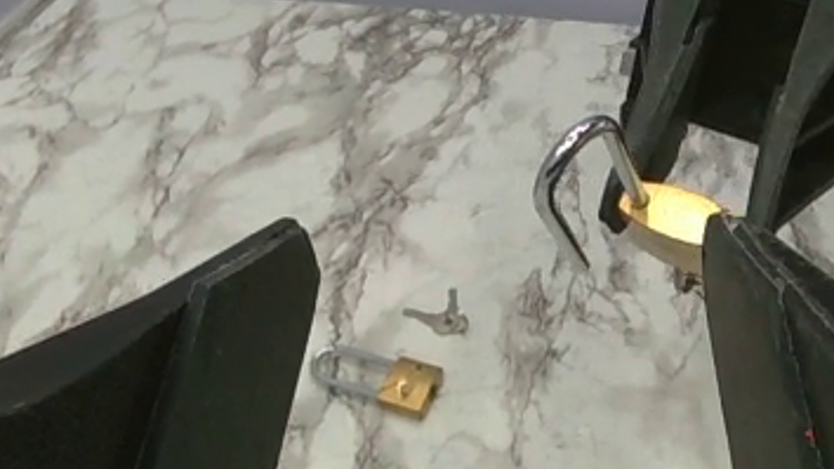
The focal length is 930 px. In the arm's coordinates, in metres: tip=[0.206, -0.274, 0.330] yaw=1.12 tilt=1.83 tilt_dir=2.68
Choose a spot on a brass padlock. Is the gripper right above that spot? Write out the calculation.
Brass padlock: pixel (665, 215)
Going straight down, the gripper lands: below the image
Gap right in the image ≈ 0.034 m
Gap up in the image ≈ 0.059 m
Image right, in the arm's axes = (cos(yaw), sin(yaw)) = (cos(1.12), sin(1.12)) = (0.436, 0.900)
Image up, in the arm's axes = (-sin(yaw), cos(yaw)) = (-0.900, 0.436)
Move = gap right × image right + gap up × image up = 0.034 × (0.436, 0.900) + 0.059 × (-0.900, 0.436) = (-0.038, 0.056) m
Target = tip + move = (0.206, -0.274) + (-0.038, 0.056) = (0.168, -0.218) m
Distance to move = √((-0.038)² + 0.056²) = 0.068 m
Lined up (within 0.02 m)? 0.068 ≥ 0.02, so no
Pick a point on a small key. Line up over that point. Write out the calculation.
Small key: pixel (451, 321)
Going straight down, the gripper lands: below the image
Gap right in the image ≈ -0.057 m
Gap up in the image ≈ 0.264 m
Image right, in the arm's axes = (cos(yaw), sin(yaw)) = (cos(1.12), sin(1.12)) = (0.436, 0.900)
Image up, in the arm's axes = (-sin(yaw), cos(yaw)) = (-0.900, 0.436)
Move = gap right × image right + gap up × image up = -0.057 × (0.436, 0.900) + 0.264 × (-0.900, 0.436) = (-0.262, 0.064) m
Target = tip + move = (0.206, -0.274) + (-0.262, 0.064) = (-0.056, -0.210) m
Distance to move = √((-0.262)² + 0.064²) = 0.270 m
Lined up before the move (within 0.02 m)? 0.270 ≥ 0.02, so no
